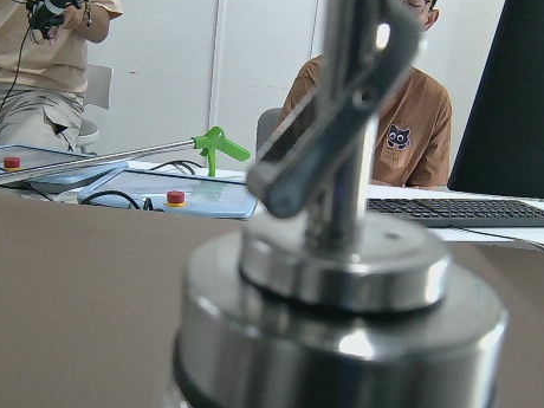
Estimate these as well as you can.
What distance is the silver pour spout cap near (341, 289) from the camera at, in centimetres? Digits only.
7.4
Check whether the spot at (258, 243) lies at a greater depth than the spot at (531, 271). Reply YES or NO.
NO
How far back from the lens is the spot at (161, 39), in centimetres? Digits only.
239.8
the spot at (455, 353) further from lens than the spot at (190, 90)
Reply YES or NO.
NO
